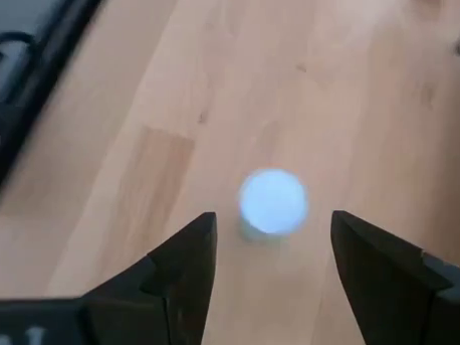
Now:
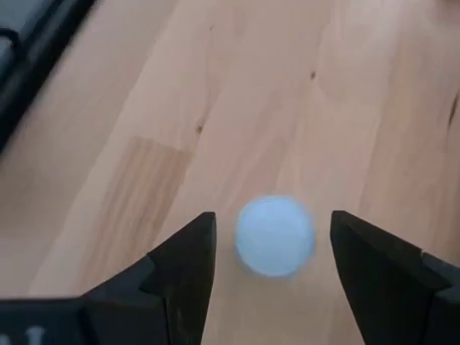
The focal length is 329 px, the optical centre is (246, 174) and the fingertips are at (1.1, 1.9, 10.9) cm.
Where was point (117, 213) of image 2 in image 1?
[132, 198]
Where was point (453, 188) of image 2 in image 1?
[428, 168]
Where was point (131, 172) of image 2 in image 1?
[143, 159]
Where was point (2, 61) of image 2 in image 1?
[21, 63]
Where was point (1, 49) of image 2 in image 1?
[20, 52]
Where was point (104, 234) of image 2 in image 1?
[122, 217]
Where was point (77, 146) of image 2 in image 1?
[93, 136]
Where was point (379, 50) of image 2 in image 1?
[359, 43]
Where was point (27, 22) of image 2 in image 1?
[40, 25]
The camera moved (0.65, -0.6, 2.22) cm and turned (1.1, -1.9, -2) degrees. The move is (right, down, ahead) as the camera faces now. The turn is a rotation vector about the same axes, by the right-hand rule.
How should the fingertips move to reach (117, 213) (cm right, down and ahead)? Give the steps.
Same point in image 1: (132, 198)
Lens distortion: small
With the camera's turn undone = (132, 198) rotated by (-1.1, 1.9, 2) degrees = (143, 200)
Shift in x = 143 - 117 = 26 px
Pixels from centre = 143 - 246 = -103 px
Depth = (focal length * move right - pixels from centre * move ahead) / shift = (329 * 0.65 - (-103) * 2.22) / 26 = (213.85 - (-228.66)) / 26 = 442.51 / 26 = 17.0 cm
Right of the camera ~ -6.8 cm
Down from the camera ~ 2.1 cm
From the fingertips = (right, down, depth) - fingertips = (-6.8, 2.1, 17.0) - (1.1, 1.9, 10.9) = (-7.9, 0.2, 6.1) cm
Between the fingers? no
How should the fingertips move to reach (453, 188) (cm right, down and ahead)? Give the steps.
Same point in image 1: (428, 168)
Lens distortion: small, but there's too little parallax to triangulate reliably
Estimated depth ~ 17.6 cm
Right of the camera = (x - centre x) * depth / focal length = (453 - 246) * 17.6 / 329 = 11.1 cm
Down from the camera = (y - centre y) * depth / focal length = (188 - 174) * 17.6 / 329 = 0.7 cm
From the fingertips = (right, down, depth) - fingertips = (11.1, 0.7, 17.6) - (1.1, 1.9, 10.9) = (10.0, -1.2, 6.7) cm
Between the fingers? no
